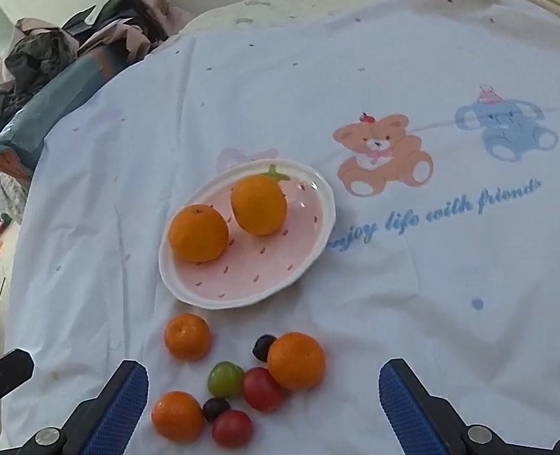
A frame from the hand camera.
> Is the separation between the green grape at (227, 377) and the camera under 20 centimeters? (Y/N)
N
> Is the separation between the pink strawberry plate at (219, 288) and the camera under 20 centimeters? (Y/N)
N
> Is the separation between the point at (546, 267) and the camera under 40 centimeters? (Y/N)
Y
